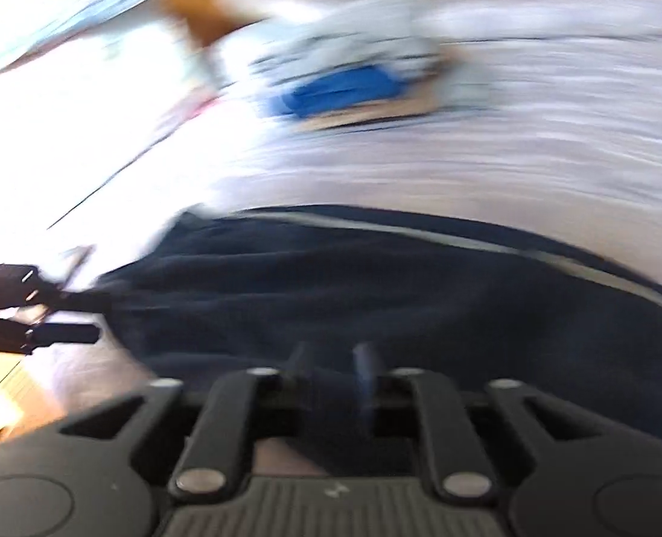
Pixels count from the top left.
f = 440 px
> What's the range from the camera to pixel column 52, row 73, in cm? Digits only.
68.2
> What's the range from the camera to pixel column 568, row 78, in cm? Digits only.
55.1
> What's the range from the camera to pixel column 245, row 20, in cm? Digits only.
121.7
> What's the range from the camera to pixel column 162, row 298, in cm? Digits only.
34.9
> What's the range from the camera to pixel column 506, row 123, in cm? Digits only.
48.5
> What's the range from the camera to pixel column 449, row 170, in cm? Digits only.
43.9
